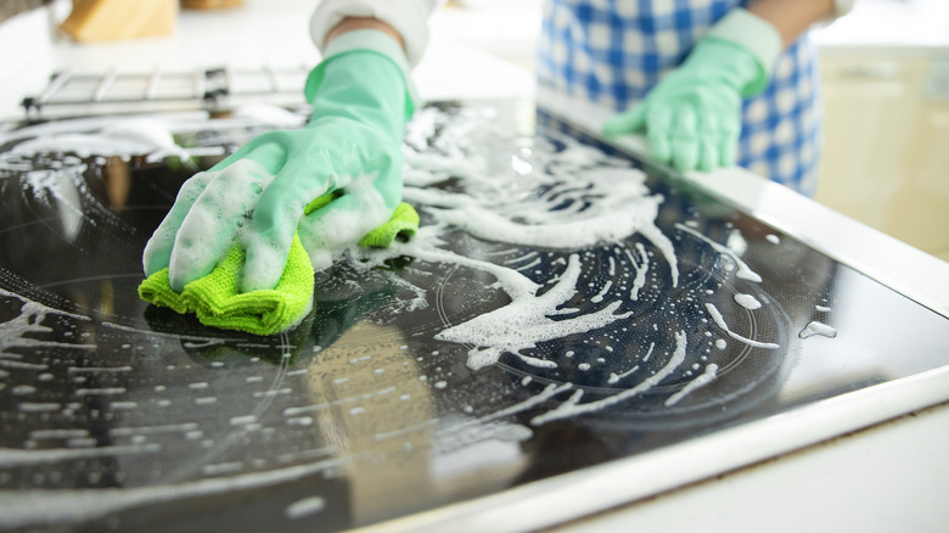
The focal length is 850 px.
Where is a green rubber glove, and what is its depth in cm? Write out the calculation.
Position in the image: (301, 174)
Edges: (172, 286), (408, 79)
Apparent size = sqrt((408 - 172)^2 + (286 - 79)^2) = 314 px
True size ≈ 20.4 cm
Depth = focal length * true size / apparent size = 850 * 20.4 / 314 = 55.2 cm
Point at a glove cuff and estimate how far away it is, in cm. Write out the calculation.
Position in the image: (366, 45)
Edges: (324, 54), (410, 68)
Apparent size = sqrt((410 - 324)^2 + (68 - 54)^2) = 87 px
True size ≈ 7.5 cm
Depth = focal length * true size / apparent size = 850 * 7.5 / 87 = 73.3 cm
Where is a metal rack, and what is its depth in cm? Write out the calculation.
Position in the image: (164, 90)
Edges: (21, 102), (303, 83)
Apparent size = sqrt((303 - 21)^2 + (102 - 83)^2) = 283 px
True size ≈ 30.2 cm
Depth = focal length * true size / apparent size = 850 * 30.2 / 283 = 90.7 cm
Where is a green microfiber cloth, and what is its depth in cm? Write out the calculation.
Position in the image: (260, 303)
Edges: (146, 301), (414, 233)
Apparent size = sqrt((414 - 146)^2 + (301 - 233)^2) = 276 px
True size ≈ 15.4 cm
Depth = focal length * true size / apparent size = 850 * 15.4 / 276 = 47.4 cm
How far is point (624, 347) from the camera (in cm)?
47.0
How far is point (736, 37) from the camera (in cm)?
82.4
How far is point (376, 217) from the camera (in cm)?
57.4
